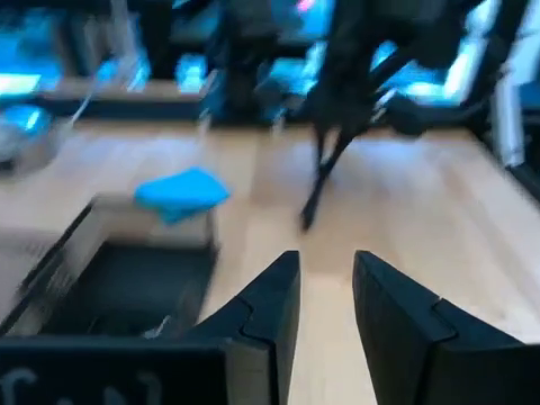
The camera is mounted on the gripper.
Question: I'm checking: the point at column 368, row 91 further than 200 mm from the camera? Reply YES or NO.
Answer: YES

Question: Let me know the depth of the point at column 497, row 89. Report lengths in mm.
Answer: about 496 mm

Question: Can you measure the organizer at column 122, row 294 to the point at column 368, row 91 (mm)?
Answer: about 275 mm

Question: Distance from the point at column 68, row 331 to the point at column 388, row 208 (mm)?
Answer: about 309 mm

